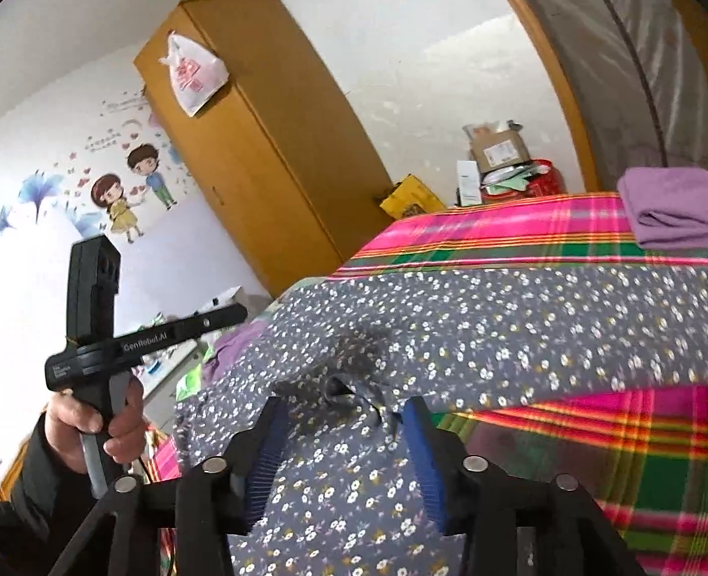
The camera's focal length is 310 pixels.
The surface at [406, 445] — depth? In centimetres, please.
=> 21.8 cm or so.
Nearer to camera: the surface at [174, 272], or the surface at [301, 407]?
=> It's the surface at [301, 407].
Quick one: depth of the surface at [329, 373]? In centimetres, please.
=> Depth: 34.8 cm.
Need to know the nearer one: the surface at [531, 401] or the surface at [384, 531].
=> That would be the surface at [384, 531].
Has the surface at [188, 318] got more than 13 cm of space between it and the camera?
=> Yes
how far is the surface at [329, 373] from the surface at [384, 531] in real life
In centimetres, please.
=> Best guess: 20.2 cm.
How distant is the surface at [406, 445] from the surface at [174, 272]? In centimetres, please.
=> Estimated: 175.2 cm.
